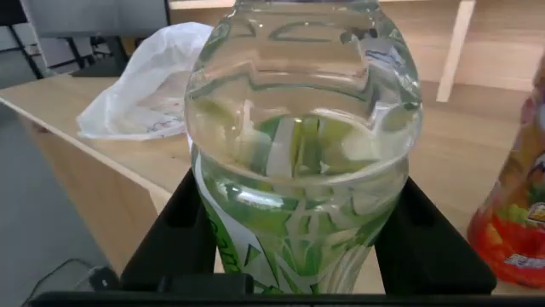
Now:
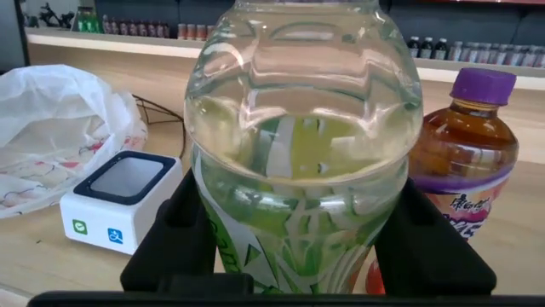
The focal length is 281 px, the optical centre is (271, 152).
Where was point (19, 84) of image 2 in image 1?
[163, 42]
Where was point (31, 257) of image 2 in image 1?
[168, 166]
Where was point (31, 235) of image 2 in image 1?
[169, 152]
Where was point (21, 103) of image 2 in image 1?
[165, 57]
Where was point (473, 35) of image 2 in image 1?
out of view
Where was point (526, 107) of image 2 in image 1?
out of view
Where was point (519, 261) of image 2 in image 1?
out of view
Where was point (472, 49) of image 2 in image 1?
out of view
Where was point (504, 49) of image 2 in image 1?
out of view
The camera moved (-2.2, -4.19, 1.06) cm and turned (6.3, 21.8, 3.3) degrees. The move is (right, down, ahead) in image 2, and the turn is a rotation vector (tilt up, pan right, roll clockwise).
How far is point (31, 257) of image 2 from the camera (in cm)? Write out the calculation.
In image 1: (168, 166)
Lens distortion: small
Corrected for the turn = (168, 166) rotated by (-6.3, -21.8, -3.3) degrees = (18, 217)
Shift in y = 217 - 257 = -40 px
Pixels from centre = 217 - 152 = 65 px
Depth = (focal length * move down - pixels from centre * move ahead) / shift = (281 * (-4.19) - 65 * 1.06) / (-40) = (-1177.39 - 68.9) / (-40) = -1246.29 / (-40) = 31.2 cm
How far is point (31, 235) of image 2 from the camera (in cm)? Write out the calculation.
In image 1: (169, 152)
Lens distortion: small
Corrected for the turn = (169, 152) rotated by (-6.3, -21.8, -3.3) degrees = (20, 199)
Shift in y = 199 - 235 = -36 px
Pixels from centre = 199 - 152 = 47 px
Depth = (focal length * move down - pixels from centre * move ahead) / shift = (281 * (-4.19) - 47 * 1.06) / (-36) = (-1177.39 - 49.82) / (-36) = -1227.21 / (-36) = 34.1 cm
